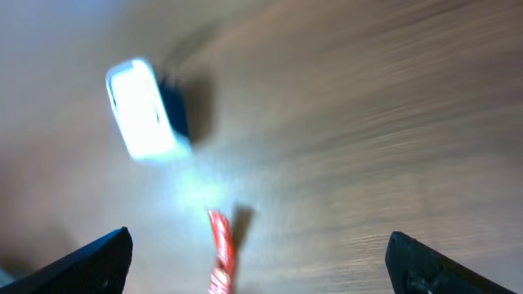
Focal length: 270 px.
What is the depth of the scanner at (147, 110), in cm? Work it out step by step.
Real span ~ 9.9 cm
Edge pixels: (116, 118), (183, 101)
Span in pixels = sqrt((183 - 116)**2 + (118 - 101)**2) = 69 px
Distance = focal length * real span / span in pixels = 270 * 9.9 / 69 = 38.7 cm
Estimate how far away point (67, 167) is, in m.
0.531
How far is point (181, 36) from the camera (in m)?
0.444
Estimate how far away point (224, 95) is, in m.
0.404
